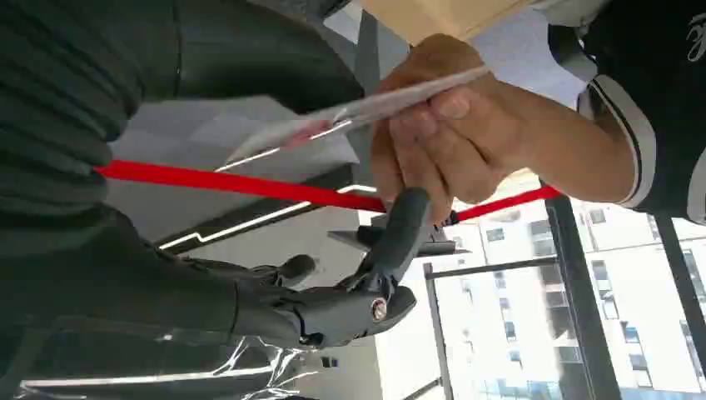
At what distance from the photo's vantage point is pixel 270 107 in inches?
80.08

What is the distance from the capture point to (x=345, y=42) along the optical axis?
158.7 cm

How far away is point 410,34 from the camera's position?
1.661 feet

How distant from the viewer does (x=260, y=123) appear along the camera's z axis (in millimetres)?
2160

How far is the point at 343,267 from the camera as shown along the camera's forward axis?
2757 millimetres

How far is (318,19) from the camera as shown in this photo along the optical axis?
1443 millimetres
